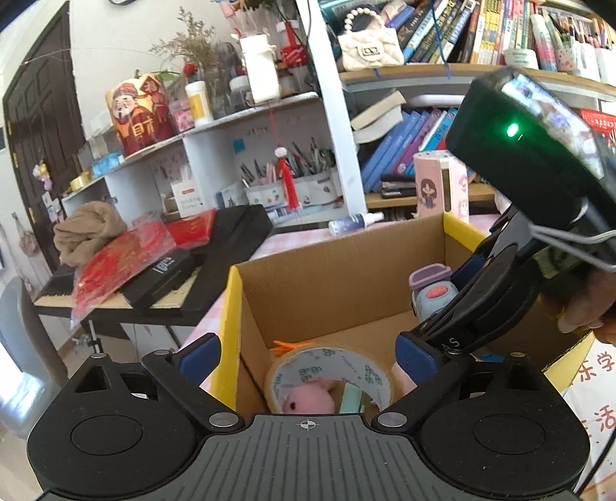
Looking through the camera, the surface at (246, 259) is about 58.2 cm away.
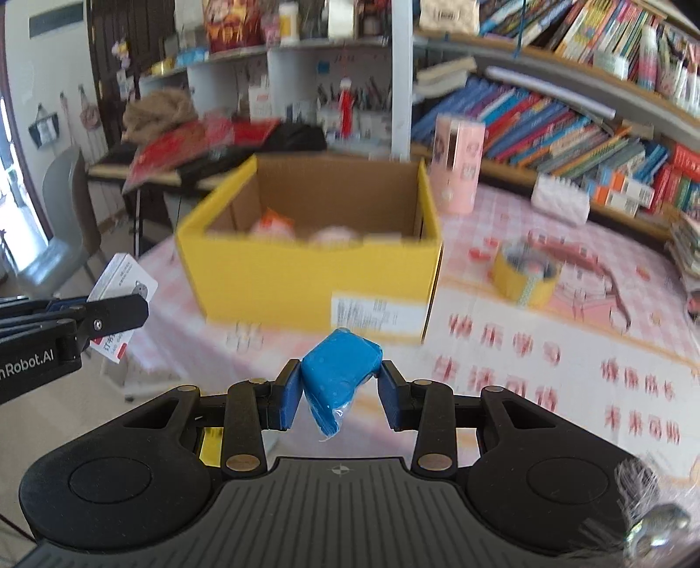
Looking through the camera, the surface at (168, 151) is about 78.6 cm away.
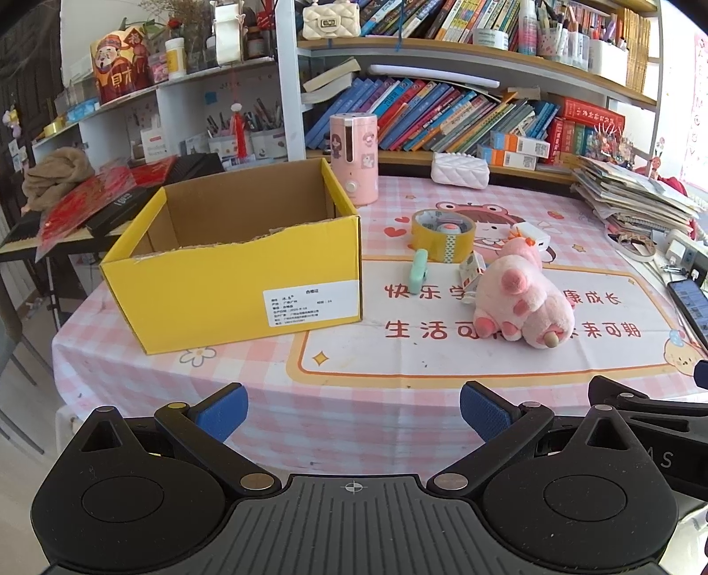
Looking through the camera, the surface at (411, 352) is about 30.4 cm away.
